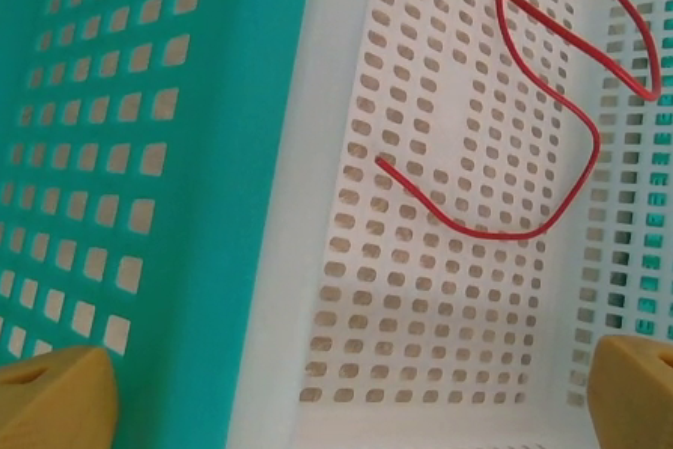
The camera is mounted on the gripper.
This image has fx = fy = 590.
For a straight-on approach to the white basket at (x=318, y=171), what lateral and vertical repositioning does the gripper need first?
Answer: 5 millimeters left, 21 millimeters up.
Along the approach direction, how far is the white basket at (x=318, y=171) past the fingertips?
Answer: 26 millimeters.
